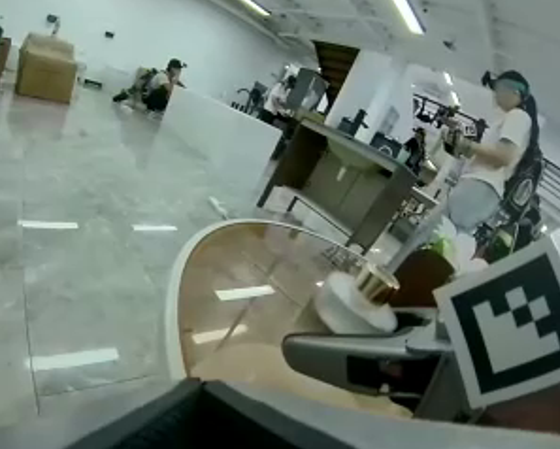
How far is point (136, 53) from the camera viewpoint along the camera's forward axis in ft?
15.07

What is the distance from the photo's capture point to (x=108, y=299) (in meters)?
0.69

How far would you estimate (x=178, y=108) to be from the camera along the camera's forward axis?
10.830 ft

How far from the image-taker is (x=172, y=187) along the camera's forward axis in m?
1.69

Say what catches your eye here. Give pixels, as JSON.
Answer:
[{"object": "person", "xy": [511, 134]}]

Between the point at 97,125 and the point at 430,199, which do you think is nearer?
the point at 97,125

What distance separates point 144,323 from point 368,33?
586.5cm

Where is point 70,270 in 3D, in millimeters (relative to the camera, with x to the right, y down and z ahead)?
(-615, 135, 688)

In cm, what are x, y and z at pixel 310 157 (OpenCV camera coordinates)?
(24.9, -53.5, 232.0)

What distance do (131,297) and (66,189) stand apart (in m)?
0.71

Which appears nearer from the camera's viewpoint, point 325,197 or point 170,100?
point 325,197

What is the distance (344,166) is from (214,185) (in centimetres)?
95.9

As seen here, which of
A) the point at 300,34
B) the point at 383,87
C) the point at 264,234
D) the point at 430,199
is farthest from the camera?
the point at 300,34

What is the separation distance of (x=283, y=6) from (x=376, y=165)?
4.67 m

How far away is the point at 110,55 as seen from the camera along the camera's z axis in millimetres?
4280

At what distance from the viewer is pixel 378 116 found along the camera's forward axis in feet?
16.06

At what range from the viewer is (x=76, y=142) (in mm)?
1593

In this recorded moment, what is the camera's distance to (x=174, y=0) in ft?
14.79
